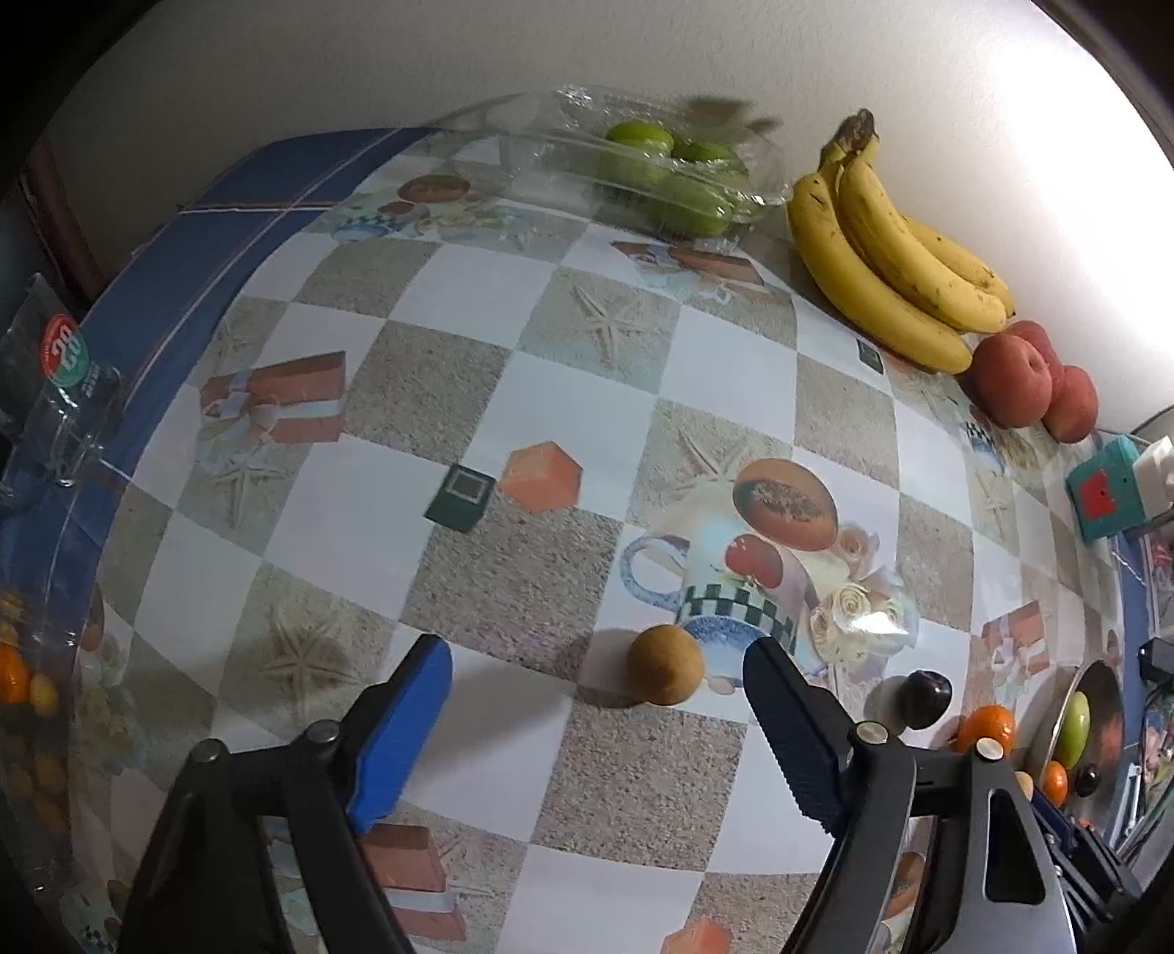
**Shifting my gaze from the dark cherry located at (x=923, y=697) to the brown ball-shaped fruit located at (x=666, y=667) in this shot, do my eyes move right or left?
(1) left
(2) right**
1

**If the gripper drifted off the dark cherry located at (x=923, y=697) and ended up over the brown ball-shaped fruit located at (x=666, y=667), which way did it drift, left or right?
(1) right
(2) left**
2

